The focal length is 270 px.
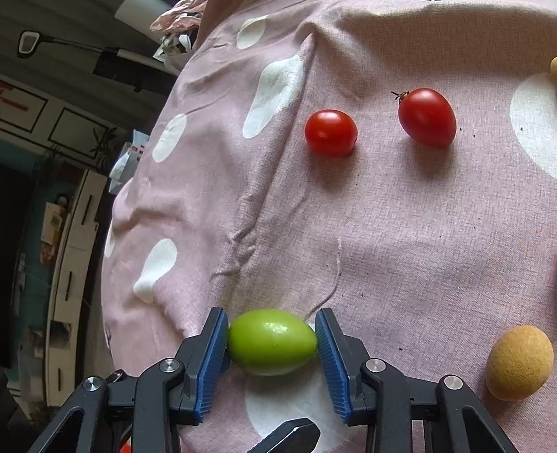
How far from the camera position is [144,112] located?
1778mm

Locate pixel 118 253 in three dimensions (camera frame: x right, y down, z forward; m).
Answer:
(-0.209, 0.032, 0.307)

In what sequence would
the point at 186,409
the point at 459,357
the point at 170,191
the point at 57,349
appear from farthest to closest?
the point at 57,349 → the point at 170,191 → the point at 459,357 → the point at 186,409

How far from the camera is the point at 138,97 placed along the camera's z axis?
5.275 feet

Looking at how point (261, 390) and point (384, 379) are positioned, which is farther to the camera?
point (261, 390)

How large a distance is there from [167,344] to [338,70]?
234 mm

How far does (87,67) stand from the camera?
121.9 cm

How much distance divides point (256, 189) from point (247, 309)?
0.206ft

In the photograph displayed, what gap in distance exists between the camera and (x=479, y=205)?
9.3 centimetres

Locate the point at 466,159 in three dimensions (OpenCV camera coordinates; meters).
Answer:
(0.088, -0.033, 0.101)

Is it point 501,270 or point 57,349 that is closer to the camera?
point 501,270

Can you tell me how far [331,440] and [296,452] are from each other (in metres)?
0.048

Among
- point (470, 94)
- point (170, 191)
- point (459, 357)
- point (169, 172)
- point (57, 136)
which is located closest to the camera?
point (459, 357)

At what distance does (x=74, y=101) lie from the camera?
152.4 cm

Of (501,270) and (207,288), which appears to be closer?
(501,270)

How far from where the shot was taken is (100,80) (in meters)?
1.377

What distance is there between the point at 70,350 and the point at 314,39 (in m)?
2.337

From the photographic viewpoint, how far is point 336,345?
3.40 inches

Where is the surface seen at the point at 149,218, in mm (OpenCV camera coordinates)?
(-139, -11, 270)

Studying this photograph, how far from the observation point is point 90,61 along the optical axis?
116.6cm

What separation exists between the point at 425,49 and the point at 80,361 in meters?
2.491

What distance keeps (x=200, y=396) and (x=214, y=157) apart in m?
0.190

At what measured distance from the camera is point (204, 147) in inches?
9.48
